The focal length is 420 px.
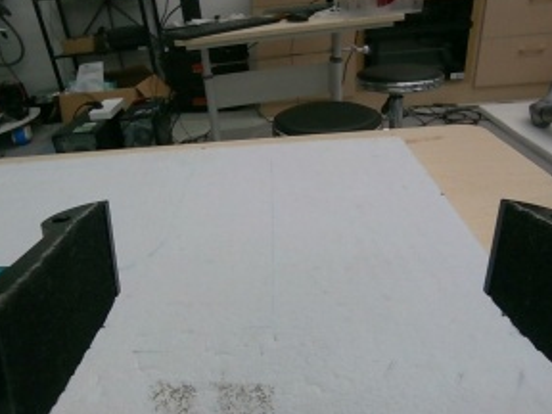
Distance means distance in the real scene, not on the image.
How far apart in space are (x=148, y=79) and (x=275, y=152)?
2.634 meters

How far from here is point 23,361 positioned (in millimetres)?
66

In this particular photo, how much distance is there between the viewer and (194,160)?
1.327 ft

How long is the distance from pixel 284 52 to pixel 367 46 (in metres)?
0.507

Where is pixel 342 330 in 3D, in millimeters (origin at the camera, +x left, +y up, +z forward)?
(-31, -59, 201)

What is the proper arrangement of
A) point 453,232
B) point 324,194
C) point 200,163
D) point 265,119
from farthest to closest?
point 265,119 > point 200,163 > point 324,194 > point 453,232

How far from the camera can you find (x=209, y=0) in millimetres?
2967

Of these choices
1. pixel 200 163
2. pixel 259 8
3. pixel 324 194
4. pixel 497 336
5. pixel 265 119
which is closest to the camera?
pixel 497 336

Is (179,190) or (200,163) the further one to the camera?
(200,163)

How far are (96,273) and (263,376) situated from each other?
0.112 metres

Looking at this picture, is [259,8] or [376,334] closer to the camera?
[376,334]

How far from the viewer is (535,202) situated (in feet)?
1.078

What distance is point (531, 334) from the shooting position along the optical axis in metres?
0.089

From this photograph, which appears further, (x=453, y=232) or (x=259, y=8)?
(x=259, y=8)

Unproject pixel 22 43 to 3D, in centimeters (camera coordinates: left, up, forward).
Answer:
(196.0, 126.6, 309.0)

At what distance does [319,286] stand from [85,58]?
3.412 m

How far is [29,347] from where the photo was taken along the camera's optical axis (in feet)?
0.222

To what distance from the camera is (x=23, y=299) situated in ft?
0.217

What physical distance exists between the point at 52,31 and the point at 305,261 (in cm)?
361.1

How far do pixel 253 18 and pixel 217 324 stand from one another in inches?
62.95

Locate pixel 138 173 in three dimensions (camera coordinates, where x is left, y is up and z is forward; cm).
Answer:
(12.9, 3.1, 38.4)

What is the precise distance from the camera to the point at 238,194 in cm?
33.4

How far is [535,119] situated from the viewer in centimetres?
213.5
